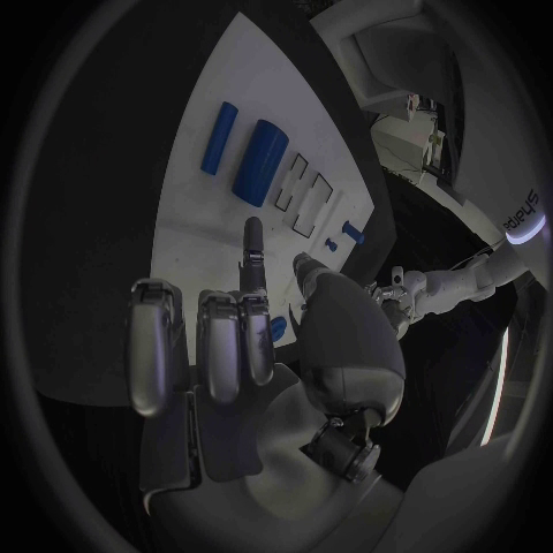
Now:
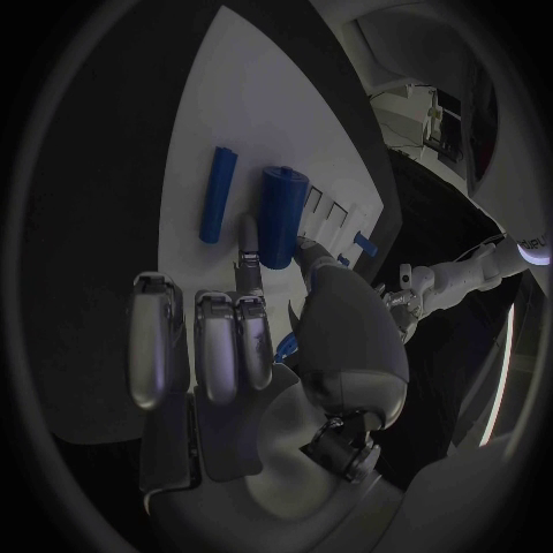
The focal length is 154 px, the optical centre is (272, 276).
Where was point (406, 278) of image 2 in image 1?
[397, 279]
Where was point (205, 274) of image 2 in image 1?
[198, 213]
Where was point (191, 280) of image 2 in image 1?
[186, 214]
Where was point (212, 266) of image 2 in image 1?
[205, 206]
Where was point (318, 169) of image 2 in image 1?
[304, 146]
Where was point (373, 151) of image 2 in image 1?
[361, 146]
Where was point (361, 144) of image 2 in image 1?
[347, 135]
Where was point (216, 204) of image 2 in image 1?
[215, 144]
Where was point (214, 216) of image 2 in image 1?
[213, 153]
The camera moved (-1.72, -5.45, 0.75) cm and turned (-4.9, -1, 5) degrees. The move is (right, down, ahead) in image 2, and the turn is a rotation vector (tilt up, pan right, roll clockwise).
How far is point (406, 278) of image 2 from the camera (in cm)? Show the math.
In image 1: (397, 279)
Lens distortion: too large to triangulate
Depth by eye ≈ 29.7 cm
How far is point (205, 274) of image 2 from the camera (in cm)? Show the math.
In image 1: (198, 213)
Lens distortion: too large to triangulate
Depth by eye ≈ 12.8 cm
